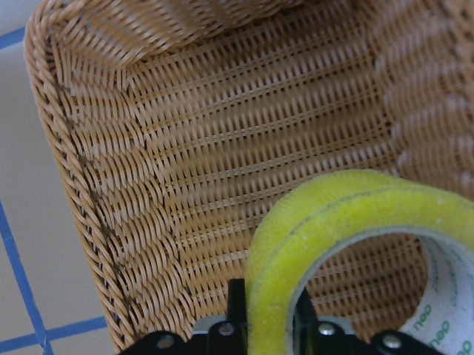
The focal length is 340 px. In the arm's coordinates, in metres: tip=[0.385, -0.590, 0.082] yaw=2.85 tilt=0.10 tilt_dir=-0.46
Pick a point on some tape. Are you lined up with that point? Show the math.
Tape: pixel (341, 208)
Spot straight below the gripper: (265, 301)
Error right in the picture ≈ 0.028 m
Error up in the picture ≈ 0.050 m
Picture right, in the arm's axes = (cos(yaw), sin(yaw)) = (cos(2.85), sin(2.85)) = (-0.958, 0.287)
Picture up, in the arm's axes = (-sin(yaw), cos(yaw)) = (-0.287, -0.958)
Move = error right × picture right + error up × picture up = 0.028 × (-0.958, 0.287) + 0.050 × (-0.287, -0.958) = (-0.041, -0.040) m
New position = tip + move = (0.385, -0.590) + (-0.041, -0.040) = (0.344, -0.630) m
Length of the move = √((-0.041)² + (-0.040)²) = 0.057 m
Lined up (within 0.02 m)? 0.057 ≥ 0.02, so no
